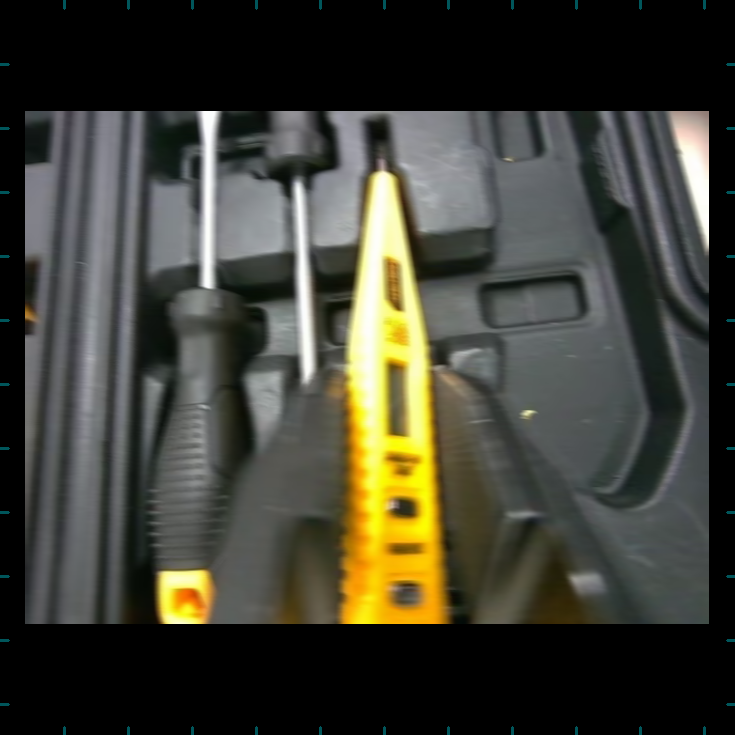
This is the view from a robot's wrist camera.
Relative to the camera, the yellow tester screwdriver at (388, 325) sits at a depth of 97mm.
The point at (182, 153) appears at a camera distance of 136mm.
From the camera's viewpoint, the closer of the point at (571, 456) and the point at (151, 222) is the point at (571, 456).
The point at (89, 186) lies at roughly 120mm from the camera.
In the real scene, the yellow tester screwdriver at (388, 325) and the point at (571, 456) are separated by 55mm, point to point.
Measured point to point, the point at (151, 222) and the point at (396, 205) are 72mm apart.
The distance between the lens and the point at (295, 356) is 118mm.
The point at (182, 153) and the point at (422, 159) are 79mm apart.
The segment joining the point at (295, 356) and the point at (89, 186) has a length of 77mm.
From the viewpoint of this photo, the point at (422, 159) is 116mm away.
